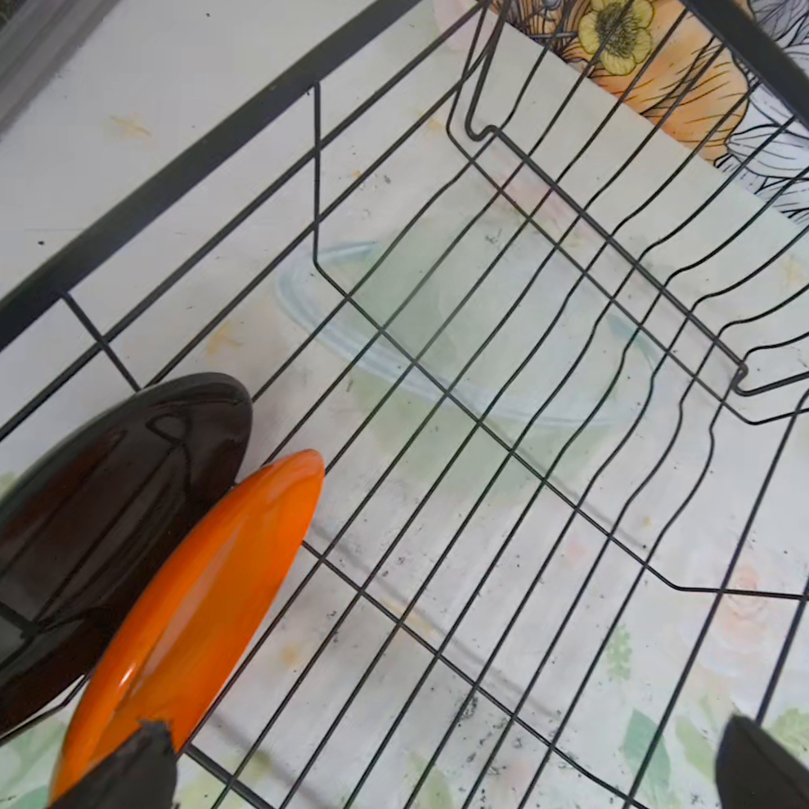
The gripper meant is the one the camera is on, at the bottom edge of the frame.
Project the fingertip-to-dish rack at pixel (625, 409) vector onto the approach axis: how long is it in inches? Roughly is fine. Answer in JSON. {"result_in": 11}
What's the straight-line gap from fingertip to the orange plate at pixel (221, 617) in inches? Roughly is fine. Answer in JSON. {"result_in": 7}
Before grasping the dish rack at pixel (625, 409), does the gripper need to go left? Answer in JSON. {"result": false}
